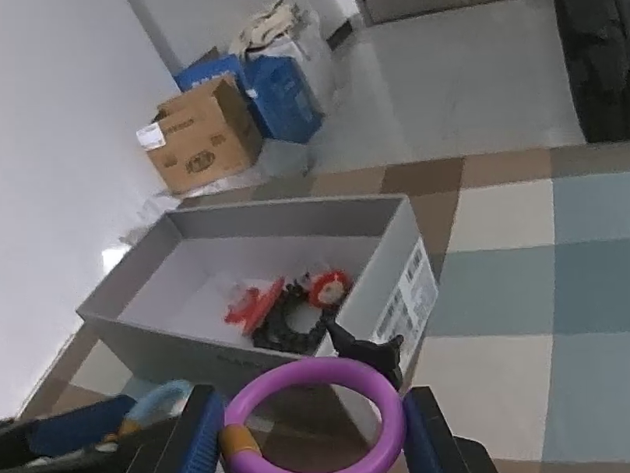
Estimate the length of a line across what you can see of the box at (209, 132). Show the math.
True size: about 29.0 cm
Opposite edges: (152, 162), (248, 113)
Size in pixels = sqrt((248 - 152)^2 + (162 - 113)^2) = 108 px
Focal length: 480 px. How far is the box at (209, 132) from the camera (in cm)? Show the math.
Depth = focal length * true size / size in pixels = 480 * 29.0 / 108 = 128.9 cm
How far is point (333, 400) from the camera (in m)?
0.18
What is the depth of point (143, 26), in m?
1.30
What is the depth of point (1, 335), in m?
0.95
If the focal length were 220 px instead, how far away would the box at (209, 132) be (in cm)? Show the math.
Depth = focal length * true size / size in pixels = 220 * 29.0 / 108 = 59.1 cm
